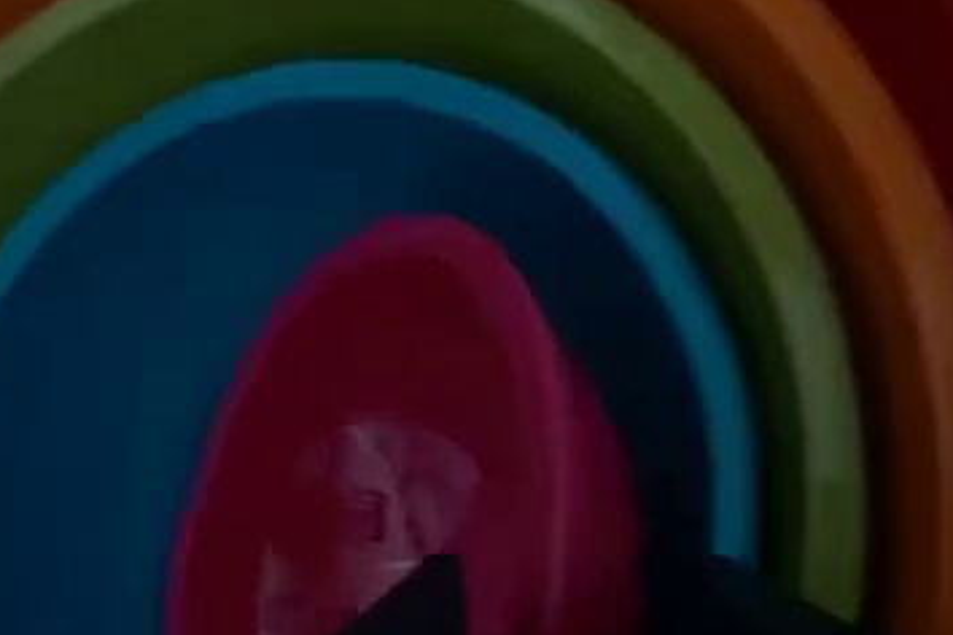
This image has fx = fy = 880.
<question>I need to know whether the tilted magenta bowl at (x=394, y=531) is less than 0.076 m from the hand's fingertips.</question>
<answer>Yes.</answer>
